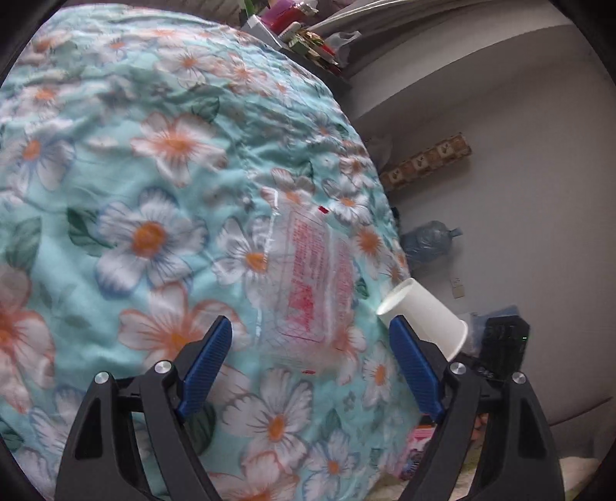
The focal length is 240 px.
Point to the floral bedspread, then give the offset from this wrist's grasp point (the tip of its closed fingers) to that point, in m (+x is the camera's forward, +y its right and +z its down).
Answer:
[154,154], offset (-0.017, -0.096, -0.100)

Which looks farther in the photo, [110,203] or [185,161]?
[185,161]

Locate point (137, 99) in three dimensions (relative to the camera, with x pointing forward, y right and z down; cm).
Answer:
(10.5, -12.1, -11.3)

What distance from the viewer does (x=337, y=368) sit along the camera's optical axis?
0.552ft

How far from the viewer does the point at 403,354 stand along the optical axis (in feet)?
0.32

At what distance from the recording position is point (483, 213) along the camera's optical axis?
4.325 feet

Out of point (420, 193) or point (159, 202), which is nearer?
point (159, 202)

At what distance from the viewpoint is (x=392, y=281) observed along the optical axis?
0.26 m

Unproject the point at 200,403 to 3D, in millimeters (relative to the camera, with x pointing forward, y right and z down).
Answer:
(70, -41, 54)

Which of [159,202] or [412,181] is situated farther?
[412,181]

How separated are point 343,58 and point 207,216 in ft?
4.37

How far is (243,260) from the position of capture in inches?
5.66

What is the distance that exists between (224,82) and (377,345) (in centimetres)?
28.8

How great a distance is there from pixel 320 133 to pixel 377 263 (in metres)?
0.16

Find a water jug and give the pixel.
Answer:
(427, 242)

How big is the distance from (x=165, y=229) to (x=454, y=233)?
5.410 feet

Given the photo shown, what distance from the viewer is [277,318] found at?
0.483 ft

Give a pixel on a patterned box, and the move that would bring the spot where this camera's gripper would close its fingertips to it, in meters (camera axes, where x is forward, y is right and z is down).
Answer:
[423,162], offset (1.184, 0.744, -0.666)

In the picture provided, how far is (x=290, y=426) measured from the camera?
0.12m

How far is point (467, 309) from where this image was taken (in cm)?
152.8
